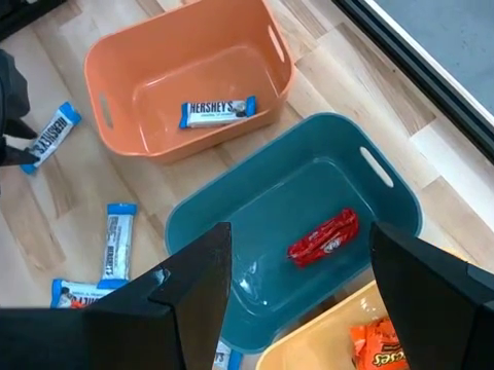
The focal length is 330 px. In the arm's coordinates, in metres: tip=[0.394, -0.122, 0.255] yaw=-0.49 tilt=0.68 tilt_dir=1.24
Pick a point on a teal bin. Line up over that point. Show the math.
Teal bin: at (258, 236)
Spot straight below the gripper: (320, 275)
Error right in the picture ≈ -0.065 m
Error up in the picture ≈ 0.041 m
Picture right, in the arm's axes = (cos(yaw), sin(yaw)) = (cos(-0.49), sin(-0.49)) = (0.882, -0.471)
Picture up, in the arm's axes = (-sin(yaw), cos(yaw)) = (0.471, 0.882)
Move = error right × picture right + error up × picture up = -0.065 × (0.882, -0.471) + 0.041 × (0.471, 0.882) = (-0.038, 0.067) m
Goal = tip + move = (0.394, -0.122) + (-0.038, 0.067) = (0.356, -0.055) m
Distance to move = √((-0.038)² + 0.067²) = 0.077 m
Already lined up (within 0.02 m)? 0.077 ≥ 0.02, so no
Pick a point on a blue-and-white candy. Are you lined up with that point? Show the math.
Blue-and-white candy: at (216, 109)
Spot straight below the gripper: (320, 275)
Error right in the picture ≈ -0.116 m
Error up in the picture ≈ 0.190 m
Picture right, in the arm's axes = (cos(yaw), sin(yaw)) = (cos(-0.49), sin(-0.49)) = (0.882, -0.471)
Picture up, in the arm's axes = (-sin(yaw), cos(yaw)) = (0.471, 0.882)
Move = error right × picture right + error up × picture up = -0.116 × (0.882, -0.471) + 0.190 × (0.471, 0.882) = (-0.013, 0.222) m
Goal = tip + move = (0.394, -0.122) + (-0.013, 0.222) = (0.381, 0.100) m
Distance to move = √((-0.013)² + 0.222²) = 0.222 m
Lined up (within 0.02 m)? 0.222 ≥ 0.02, so no
